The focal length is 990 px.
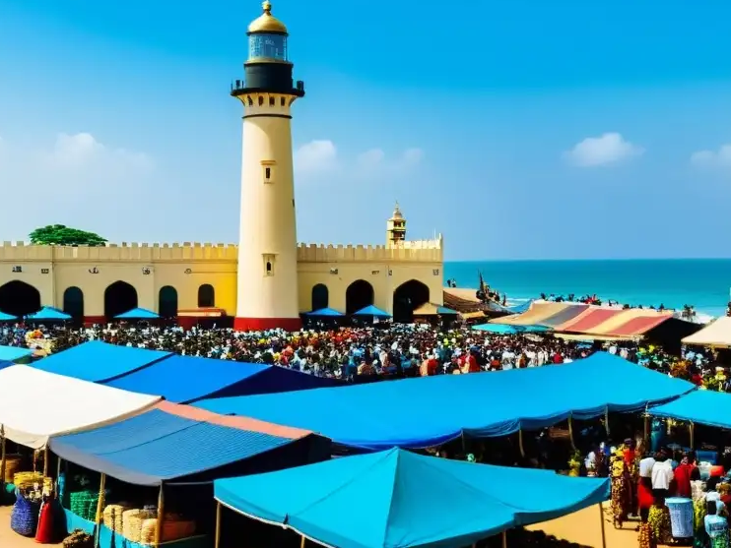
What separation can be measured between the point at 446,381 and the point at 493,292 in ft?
158

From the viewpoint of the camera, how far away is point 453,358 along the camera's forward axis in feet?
89.3

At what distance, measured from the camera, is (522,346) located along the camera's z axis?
30.2 m

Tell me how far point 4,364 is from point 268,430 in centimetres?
982

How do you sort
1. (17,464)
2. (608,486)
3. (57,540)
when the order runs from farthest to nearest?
1. (17,464)
2. (57,540)
3. (608,486)

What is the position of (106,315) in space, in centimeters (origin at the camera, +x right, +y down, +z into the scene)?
(-1162, 186, 4411)

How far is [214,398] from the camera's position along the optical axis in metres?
15.6

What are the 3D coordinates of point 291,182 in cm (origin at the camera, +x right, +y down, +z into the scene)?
(-316, -389, 4195)

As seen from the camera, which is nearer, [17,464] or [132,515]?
[132,515]

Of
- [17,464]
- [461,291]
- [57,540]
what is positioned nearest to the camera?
[57,540]

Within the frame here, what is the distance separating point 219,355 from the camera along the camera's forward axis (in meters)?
27.1

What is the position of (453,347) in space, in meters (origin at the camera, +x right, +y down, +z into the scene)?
(2.67, 2.24, 29.81)

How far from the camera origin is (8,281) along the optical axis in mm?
42140

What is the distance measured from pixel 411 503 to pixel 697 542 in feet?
13.9

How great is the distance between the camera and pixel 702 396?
1654cm

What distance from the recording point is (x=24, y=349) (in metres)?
24.6

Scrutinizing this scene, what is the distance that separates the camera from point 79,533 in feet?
38.9

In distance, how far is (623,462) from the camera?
47.2 feet

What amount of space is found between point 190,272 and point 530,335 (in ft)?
56.8

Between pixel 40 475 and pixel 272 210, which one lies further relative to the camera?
pixel 272 210

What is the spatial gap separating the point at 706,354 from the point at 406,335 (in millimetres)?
10336

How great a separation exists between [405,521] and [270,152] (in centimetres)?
3375

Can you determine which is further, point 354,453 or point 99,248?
point 99,248
